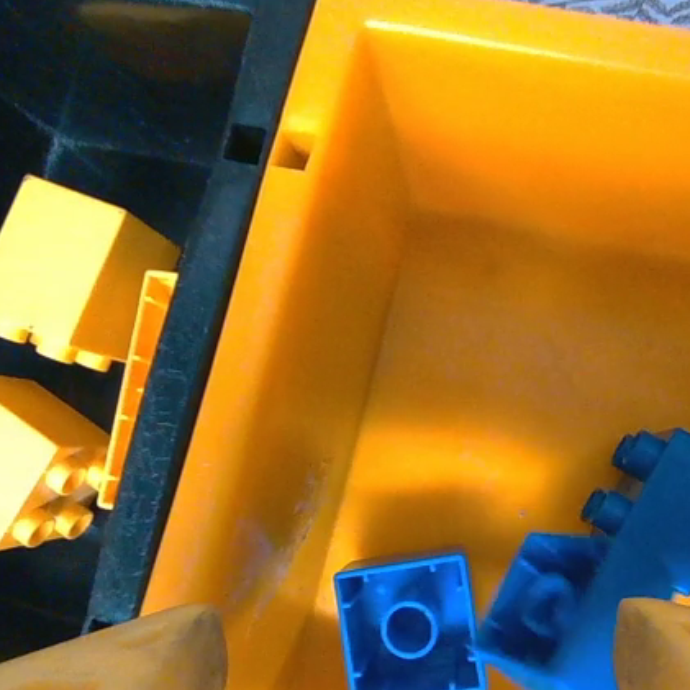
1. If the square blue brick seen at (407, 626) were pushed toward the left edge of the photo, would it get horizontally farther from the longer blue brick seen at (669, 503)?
Yes
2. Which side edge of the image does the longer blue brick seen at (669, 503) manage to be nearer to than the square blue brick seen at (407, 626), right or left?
Right
